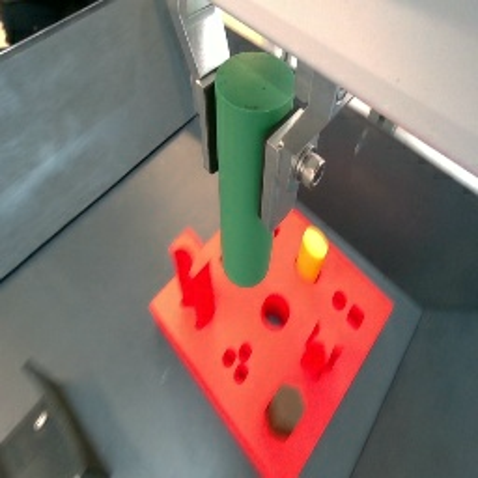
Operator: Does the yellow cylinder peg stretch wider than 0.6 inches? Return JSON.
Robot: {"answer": true}
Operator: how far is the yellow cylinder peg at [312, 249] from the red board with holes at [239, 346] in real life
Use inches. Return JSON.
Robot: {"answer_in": 5.0}
